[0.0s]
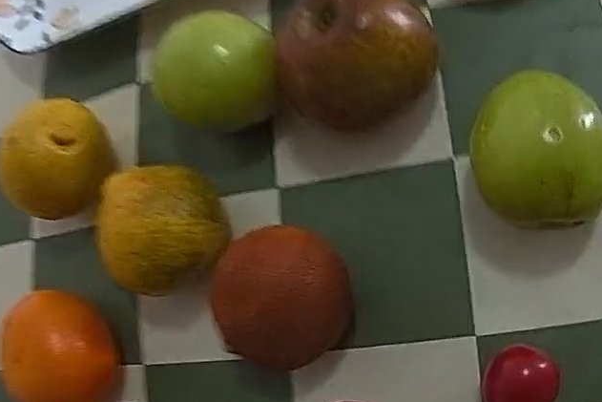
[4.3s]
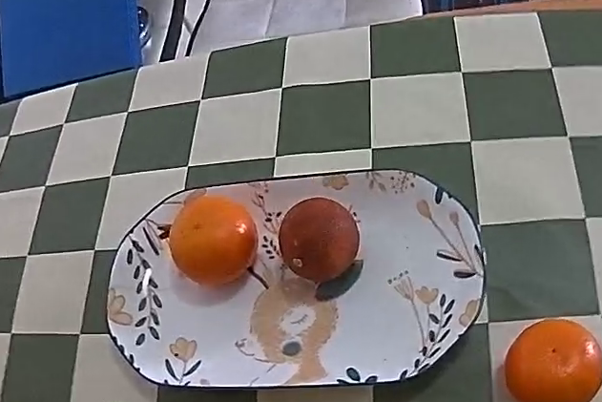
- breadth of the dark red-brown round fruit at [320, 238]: 5.5cm
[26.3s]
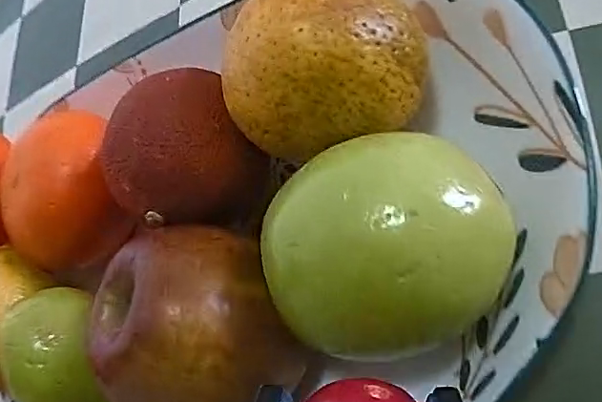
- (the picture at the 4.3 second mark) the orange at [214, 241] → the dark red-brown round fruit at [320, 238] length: 7.4cm
